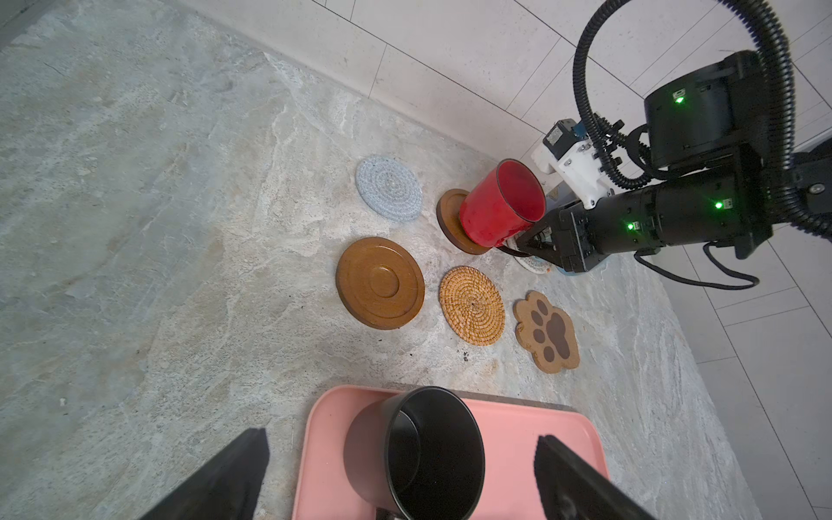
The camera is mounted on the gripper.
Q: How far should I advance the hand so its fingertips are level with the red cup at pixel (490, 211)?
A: About 0.321 metres.
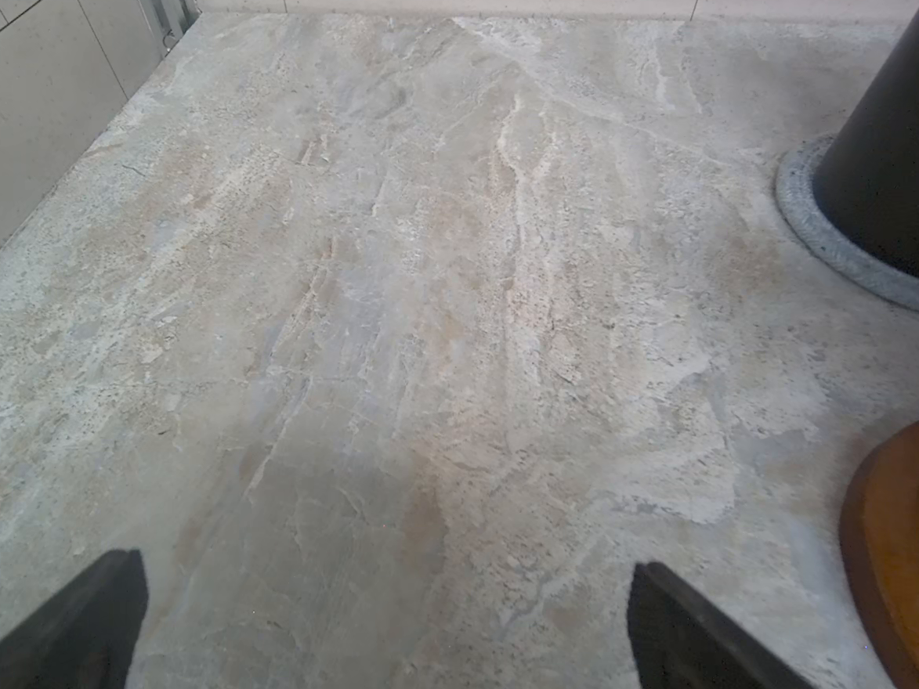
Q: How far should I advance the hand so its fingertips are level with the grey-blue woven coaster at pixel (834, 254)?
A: About 0.131 metres.
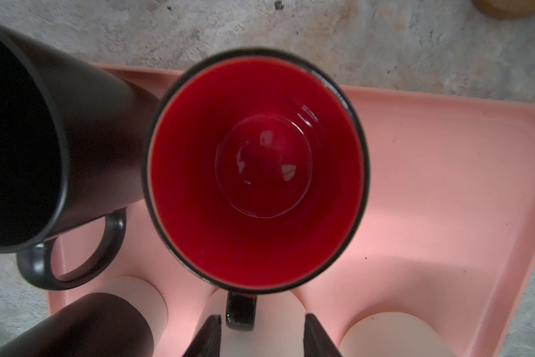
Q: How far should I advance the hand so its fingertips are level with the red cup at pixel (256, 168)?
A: About 0.081 metres.
